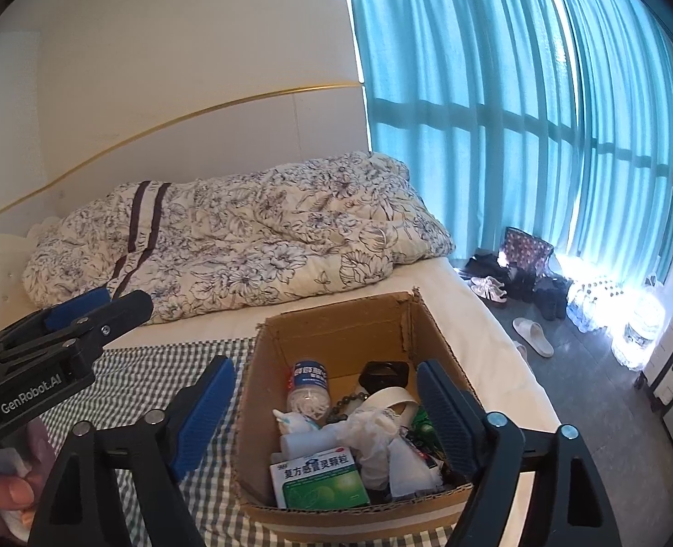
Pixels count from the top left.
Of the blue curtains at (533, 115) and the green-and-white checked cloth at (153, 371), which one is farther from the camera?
the blue curtains
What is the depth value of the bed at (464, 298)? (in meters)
0.583 meters
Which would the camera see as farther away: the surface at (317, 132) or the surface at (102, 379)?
the surface at (317, 132)
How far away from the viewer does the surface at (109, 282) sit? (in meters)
0.724 meters
